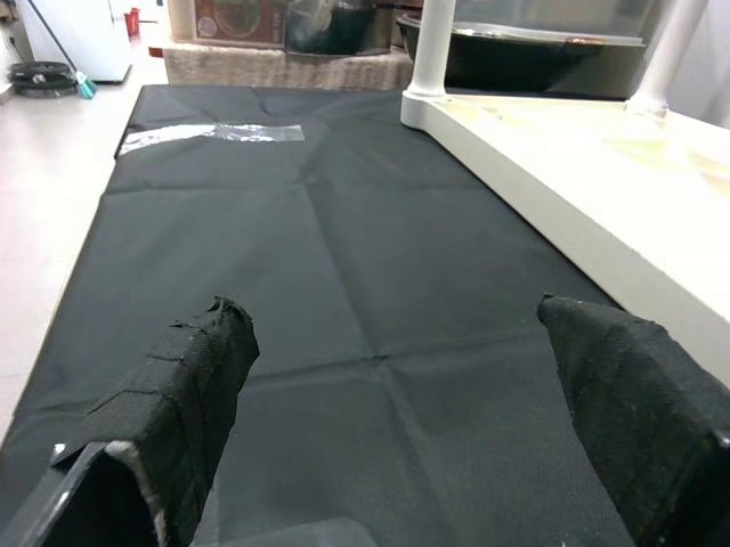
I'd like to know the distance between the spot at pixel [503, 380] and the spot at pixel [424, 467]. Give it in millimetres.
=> It comes to 60 millimetres.
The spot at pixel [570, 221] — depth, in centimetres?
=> Its depth is about 29.8 centimetres.
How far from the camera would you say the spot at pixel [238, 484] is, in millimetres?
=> About 149 millimetres.
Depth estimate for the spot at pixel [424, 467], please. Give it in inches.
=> I'd estimate 6.3 inches.
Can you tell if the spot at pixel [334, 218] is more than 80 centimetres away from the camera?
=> No.
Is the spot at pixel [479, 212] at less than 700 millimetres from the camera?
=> Yes.
